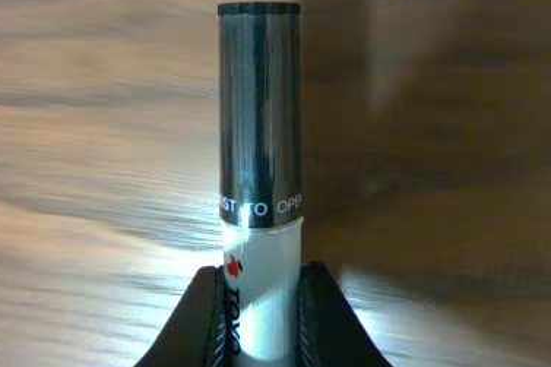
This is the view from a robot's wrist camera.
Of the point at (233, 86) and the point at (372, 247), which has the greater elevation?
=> the point at (233, 86)
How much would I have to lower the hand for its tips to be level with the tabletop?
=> approx. 16 millimetres
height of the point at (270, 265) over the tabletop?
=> approx. 27 millimetres
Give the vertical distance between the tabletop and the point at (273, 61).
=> approx. 25 millimetres
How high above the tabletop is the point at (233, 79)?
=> approx. 27 millimetres
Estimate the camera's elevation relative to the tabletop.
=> approx. 101 millimetres
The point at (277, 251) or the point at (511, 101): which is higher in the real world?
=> the point at (277, 251)
